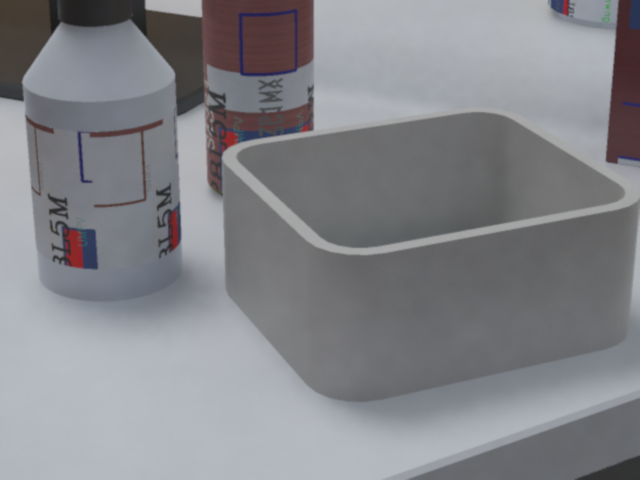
- Now find how far the bin near (x=435, y=283) is from the bottle near (x=103, y=157).
- approx 15.1 centimetres
- Report the depth value at the bin near (x=435, y=283).
- The camera is 57.0 centimetres from the bin near (x=435, y=283).
- Distance of the bottle near (x=103, y=157) from the lens?
- The depth is 62.9 centimetres.
- Estimate the camera's range to point (x=88, y=405).
- Point (x=88, y=405) sits about 57.6 centimetres away.
